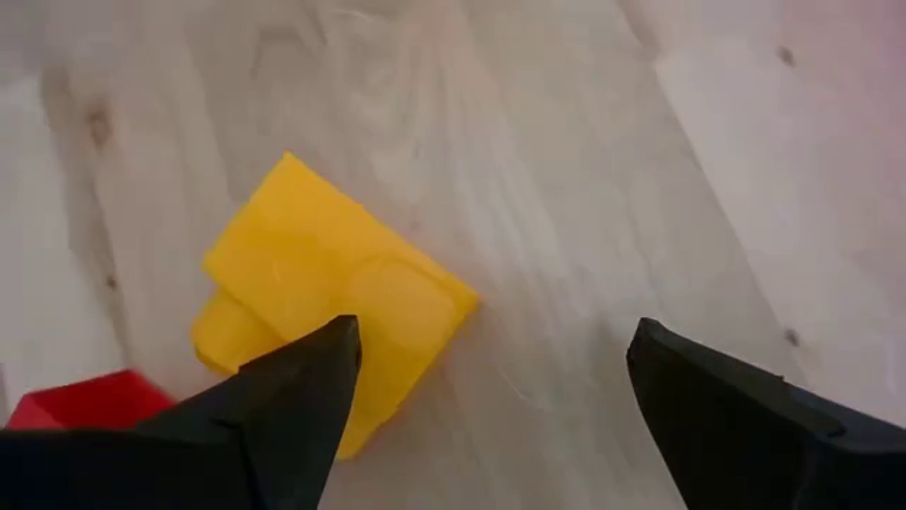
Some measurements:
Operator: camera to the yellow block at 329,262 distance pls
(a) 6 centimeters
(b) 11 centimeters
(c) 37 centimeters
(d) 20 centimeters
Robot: b
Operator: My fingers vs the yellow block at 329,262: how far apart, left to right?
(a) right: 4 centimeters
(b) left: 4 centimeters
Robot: b
